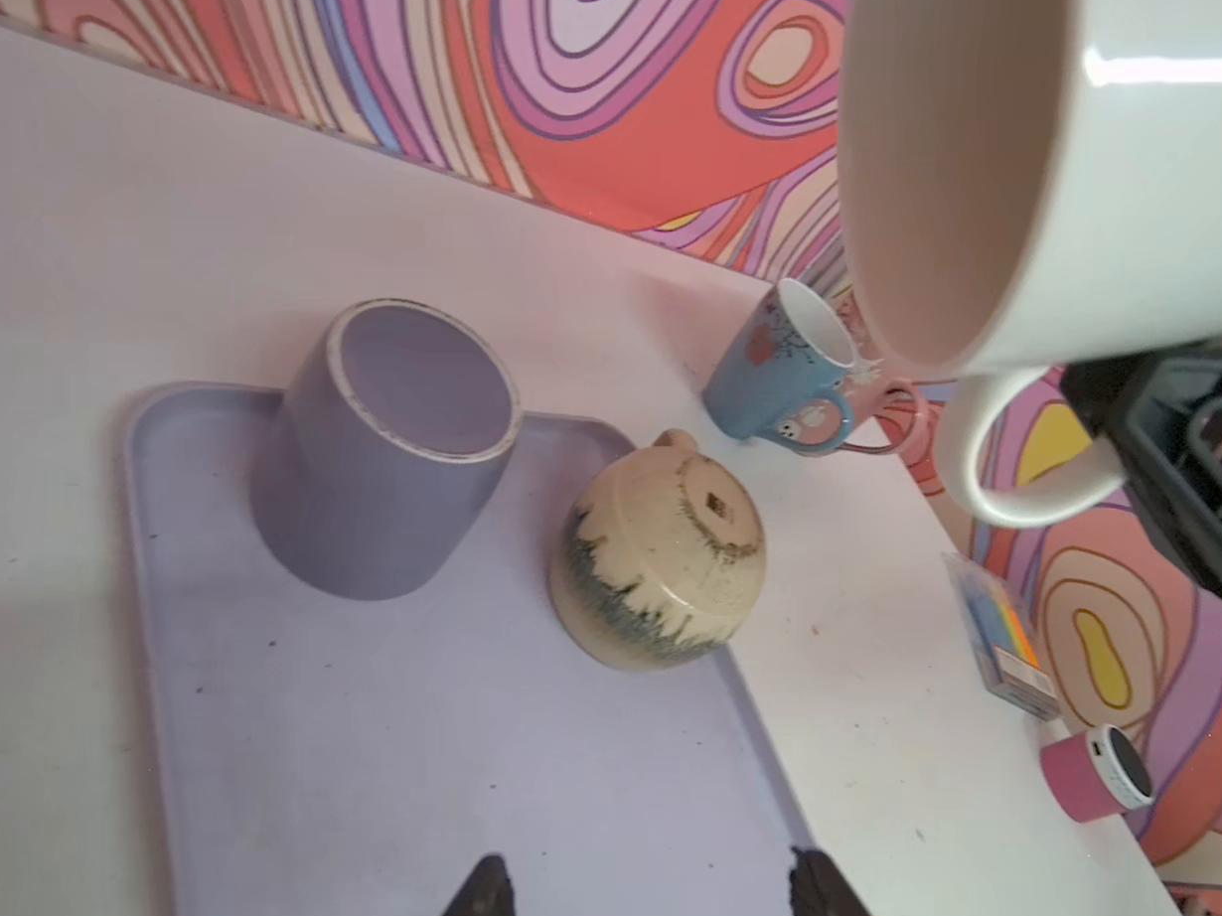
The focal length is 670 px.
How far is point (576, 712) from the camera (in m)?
0.316
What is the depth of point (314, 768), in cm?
23.8
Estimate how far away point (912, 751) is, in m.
0.469
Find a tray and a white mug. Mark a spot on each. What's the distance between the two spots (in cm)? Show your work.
Tray: pixel (392, 738), depth ≈ 26.0 cm
White mug: pixel (1167, 134), depth ≈ 7.7 cm
Difference across the image ≈ 20.2 cm
Depth difference = 26.0 − 7.7 = 18.3 cm
Total distance = √(difference across the image² + depth difference²) = √(20.2² + 18.3²) = 27.3 cm
